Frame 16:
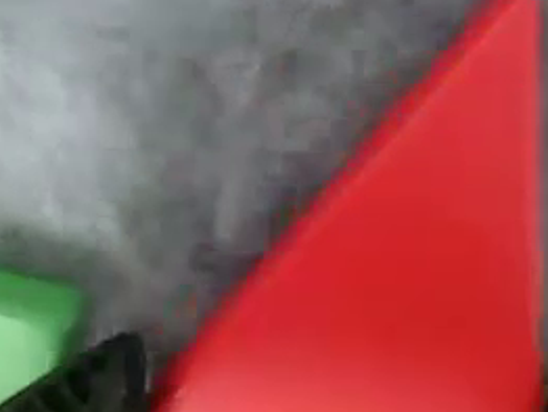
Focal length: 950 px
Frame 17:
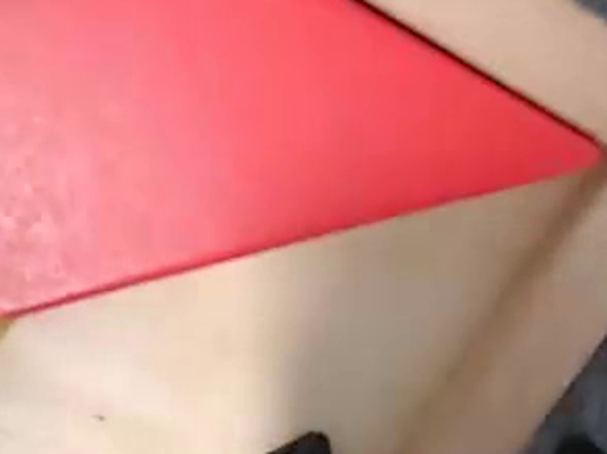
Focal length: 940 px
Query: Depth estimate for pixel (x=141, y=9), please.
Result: ~4.2 inches
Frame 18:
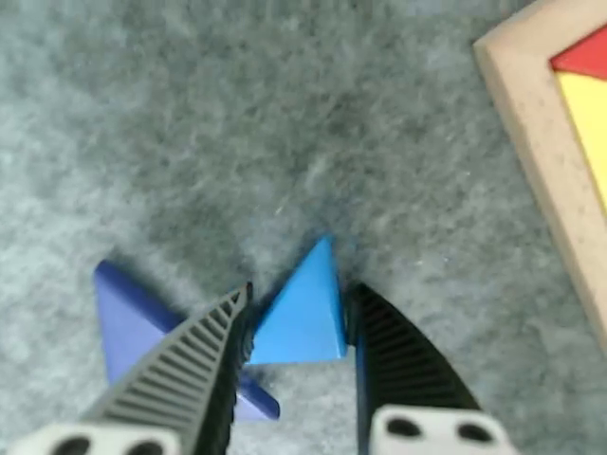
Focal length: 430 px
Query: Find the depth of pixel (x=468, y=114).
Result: ~4.0 inches
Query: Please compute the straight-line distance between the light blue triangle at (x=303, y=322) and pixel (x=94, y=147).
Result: ~2.6 inches
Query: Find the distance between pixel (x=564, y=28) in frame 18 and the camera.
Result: ~3.3 inches
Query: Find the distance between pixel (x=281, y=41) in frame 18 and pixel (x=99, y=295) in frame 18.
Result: ~3.0 inches
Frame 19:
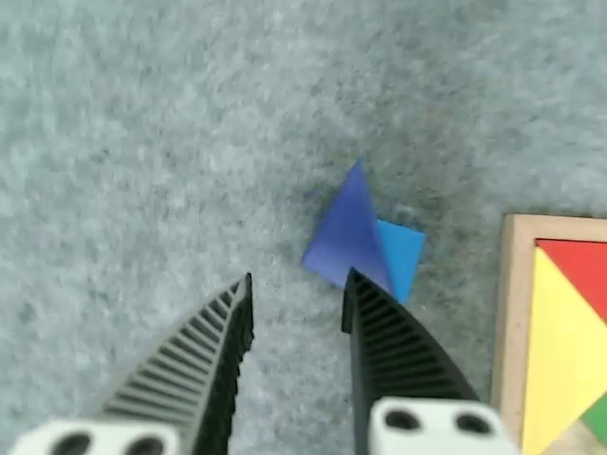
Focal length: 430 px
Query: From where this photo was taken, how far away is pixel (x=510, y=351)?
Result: ~7.2 inches
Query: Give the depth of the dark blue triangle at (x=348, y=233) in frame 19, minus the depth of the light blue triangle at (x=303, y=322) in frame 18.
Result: 2.4 inches
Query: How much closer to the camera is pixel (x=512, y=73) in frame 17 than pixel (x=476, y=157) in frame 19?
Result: 3.6 inches
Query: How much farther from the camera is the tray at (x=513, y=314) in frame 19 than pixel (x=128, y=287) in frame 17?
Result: 2.3 inches
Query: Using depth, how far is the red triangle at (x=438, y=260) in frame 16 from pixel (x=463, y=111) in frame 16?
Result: ~0.7 inches
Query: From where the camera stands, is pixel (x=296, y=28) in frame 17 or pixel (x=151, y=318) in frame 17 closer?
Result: pixel (x=296, y=28) in frame 17
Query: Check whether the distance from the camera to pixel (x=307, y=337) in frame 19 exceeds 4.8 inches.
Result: yes
